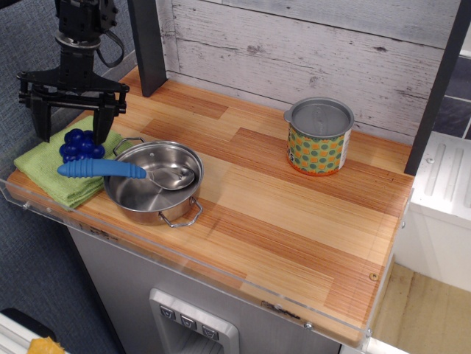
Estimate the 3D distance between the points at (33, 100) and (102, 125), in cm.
6.8
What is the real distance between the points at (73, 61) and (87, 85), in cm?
2.7
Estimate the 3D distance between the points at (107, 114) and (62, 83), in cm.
5.1
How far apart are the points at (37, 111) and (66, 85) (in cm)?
3.9
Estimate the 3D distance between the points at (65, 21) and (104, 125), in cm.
10.7
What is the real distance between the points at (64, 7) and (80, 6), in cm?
1.5
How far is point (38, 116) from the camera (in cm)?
43.2
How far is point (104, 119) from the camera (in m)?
0.452
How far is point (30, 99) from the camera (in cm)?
42.9
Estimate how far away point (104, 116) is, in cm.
45.0
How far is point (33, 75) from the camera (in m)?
0.421
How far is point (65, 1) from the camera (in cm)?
38.1
